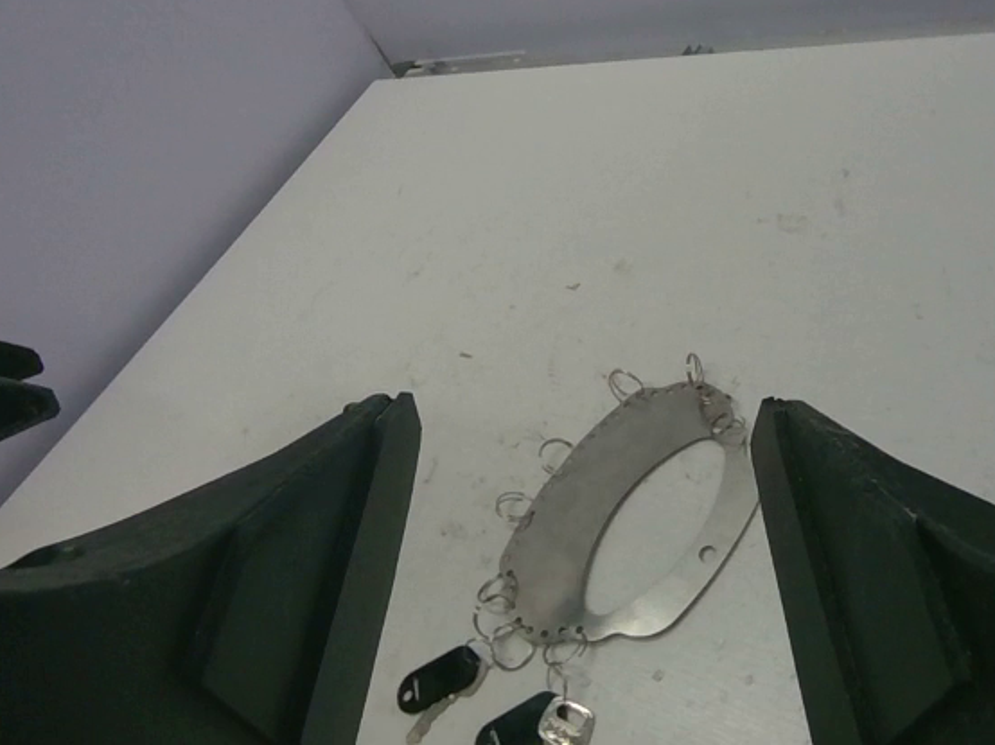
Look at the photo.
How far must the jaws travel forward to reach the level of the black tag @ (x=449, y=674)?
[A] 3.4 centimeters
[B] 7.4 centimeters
[A] 3.4 centimeters
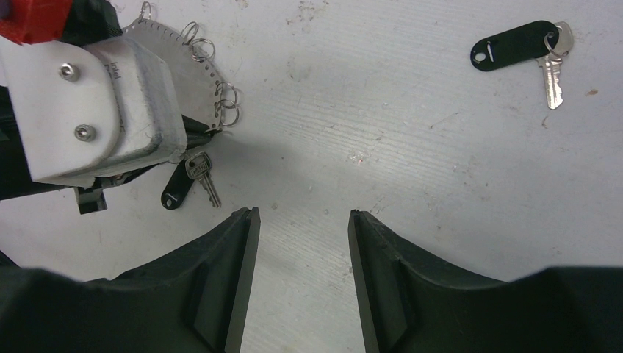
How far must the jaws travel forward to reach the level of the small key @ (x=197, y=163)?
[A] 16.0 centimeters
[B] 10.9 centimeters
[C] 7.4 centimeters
[B] 10.9 centimeters
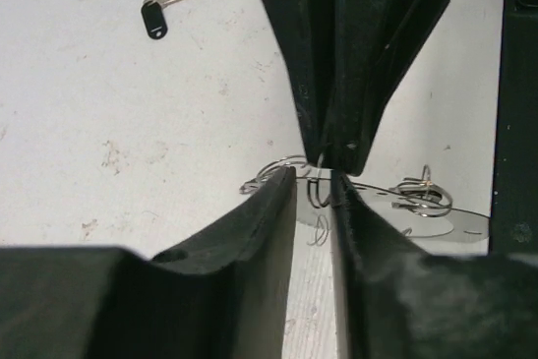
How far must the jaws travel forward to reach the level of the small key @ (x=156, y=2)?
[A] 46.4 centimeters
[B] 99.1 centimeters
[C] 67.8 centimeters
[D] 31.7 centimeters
[D] 31.7 centimeters
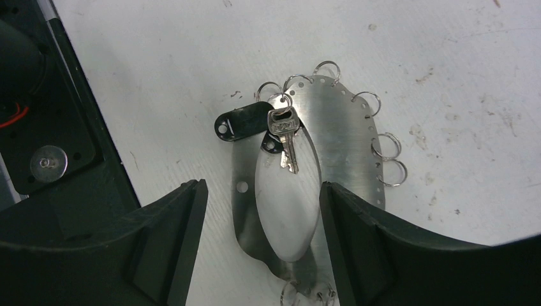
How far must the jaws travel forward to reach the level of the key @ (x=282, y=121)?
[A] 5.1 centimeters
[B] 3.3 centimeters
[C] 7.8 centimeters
[C] 7.8 centimeters
